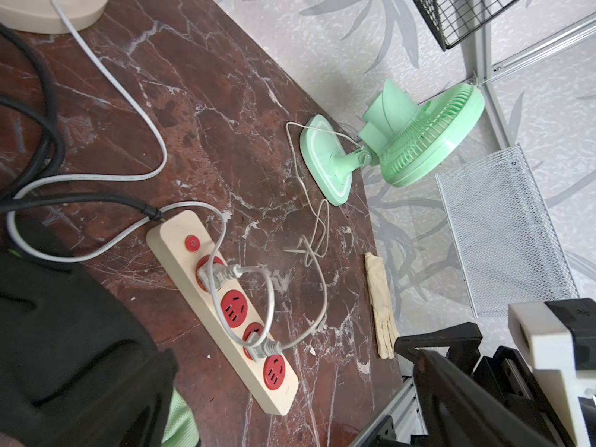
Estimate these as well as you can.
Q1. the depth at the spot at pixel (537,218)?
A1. Estimated at 600 millimeters.

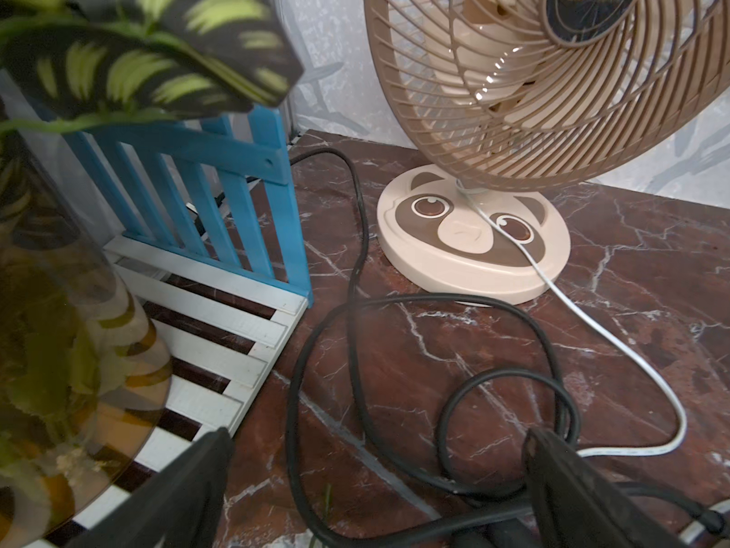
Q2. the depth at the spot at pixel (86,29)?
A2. Estimated at 81 millimeters.

